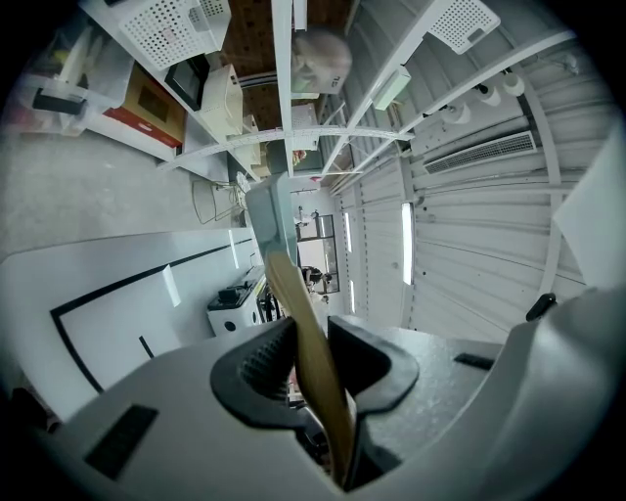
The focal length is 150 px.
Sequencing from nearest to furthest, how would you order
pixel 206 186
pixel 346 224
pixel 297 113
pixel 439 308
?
pixel 297 113 < pixel 206 186 < pixel 439 308 < pixel 346 224

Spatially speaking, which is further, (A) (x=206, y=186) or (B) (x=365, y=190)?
(B) (x=365, y=190)

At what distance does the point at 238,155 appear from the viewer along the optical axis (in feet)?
3.013

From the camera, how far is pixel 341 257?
4835 mm

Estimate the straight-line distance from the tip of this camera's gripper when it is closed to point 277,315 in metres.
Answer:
0.422

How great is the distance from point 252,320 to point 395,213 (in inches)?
123.81

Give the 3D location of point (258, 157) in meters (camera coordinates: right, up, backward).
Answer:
(-0.432, 0.728, -1.035)

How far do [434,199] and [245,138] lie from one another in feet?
7.678

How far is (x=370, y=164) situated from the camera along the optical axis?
2578 millimetres

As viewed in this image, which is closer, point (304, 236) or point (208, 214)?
point (208, 214)

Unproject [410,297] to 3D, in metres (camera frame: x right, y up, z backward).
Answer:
(1.839, -0.948, -2.408)

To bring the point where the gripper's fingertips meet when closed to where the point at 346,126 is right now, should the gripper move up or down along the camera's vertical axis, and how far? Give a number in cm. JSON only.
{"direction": "up", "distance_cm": 85.8}

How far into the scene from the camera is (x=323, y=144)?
1.509 meters

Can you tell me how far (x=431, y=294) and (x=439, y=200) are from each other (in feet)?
4.770

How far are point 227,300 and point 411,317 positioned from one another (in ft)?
10.922

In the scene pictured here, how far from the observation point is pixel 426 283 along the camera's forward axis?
2051 millimetres

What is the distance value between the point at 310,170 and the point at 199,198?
4.550 feet

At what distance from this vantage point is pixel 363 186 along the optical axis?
3.856m

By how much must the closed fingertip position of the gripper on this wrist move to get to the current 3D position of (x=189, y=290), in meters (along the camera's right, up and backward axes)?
(-0.218, -0.019, -0.093)

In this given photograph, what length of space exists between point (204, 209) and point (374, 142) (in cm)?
188.1

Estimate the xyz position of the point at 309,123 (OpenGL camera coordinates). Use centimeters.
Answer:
(-2.2, 88.0, -86.4)

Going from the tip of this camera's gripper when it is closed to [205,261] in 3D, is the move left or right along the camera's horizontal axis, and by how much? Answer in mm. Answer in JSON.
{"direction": "left", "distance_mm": 228}

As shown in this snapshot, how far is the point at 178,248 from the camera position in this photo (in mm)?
191

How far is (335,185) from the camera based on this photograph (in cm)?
471.3

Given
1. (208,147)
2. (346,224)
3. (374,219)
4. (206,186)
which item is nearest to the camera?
(208,147)

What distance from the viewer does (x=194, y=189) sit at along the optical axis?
1.180m

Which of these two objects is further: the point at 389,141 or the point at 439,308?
the point at 439,308
